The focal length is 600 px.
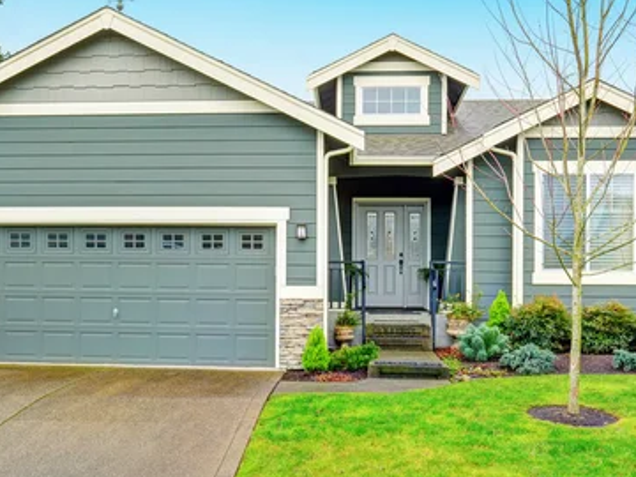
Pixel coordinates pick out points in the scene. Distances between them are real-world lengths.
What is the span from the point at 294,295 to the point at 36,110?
5171mm

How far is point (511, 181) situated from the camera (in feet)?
36.5

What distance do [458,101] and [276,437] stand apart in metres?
11.0

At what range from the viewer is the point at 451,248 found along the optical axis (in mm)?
11844

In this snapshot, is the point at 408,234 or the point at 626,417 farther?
the point at 408,234

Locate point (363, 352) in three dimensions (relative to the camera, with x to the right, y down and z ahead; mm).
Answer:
(677, 1724, 9000)

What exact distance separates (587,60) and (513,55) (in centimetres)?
114

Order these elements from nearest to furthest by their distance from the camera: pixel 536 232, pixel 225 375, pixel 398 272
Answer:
pixel 225 375 < pixel 536 232 < pixel 398 272

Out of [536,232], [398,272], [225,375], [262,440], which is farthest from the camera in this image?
[398,272]

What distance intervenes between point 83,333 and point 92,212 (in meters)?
1.96

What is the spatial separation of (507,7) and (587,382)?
4741 mm

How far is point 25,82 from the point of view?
9.90 m

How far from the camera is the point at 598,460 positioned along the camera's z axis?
499cm

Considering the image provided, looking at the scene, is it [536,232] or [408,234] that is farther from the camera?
[408,234]

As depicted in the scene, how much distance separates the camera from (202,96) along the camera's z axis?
971cm

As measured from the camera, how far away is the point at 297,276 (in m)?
9.45

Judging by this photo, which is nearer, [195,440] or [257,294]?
[195,440]

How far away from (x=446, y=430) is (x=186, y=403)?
126 inches

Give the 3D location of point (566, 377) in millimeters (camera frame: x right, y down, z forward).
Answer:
(3403, 1910, 8216)

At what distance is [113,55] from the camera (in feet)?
32.3

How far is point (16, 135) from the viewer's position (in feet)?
32.4

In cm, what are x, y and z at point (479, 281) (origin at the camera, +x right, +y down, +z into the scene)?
(295, 80, 1103)

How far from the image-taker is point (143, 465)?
17.3ft
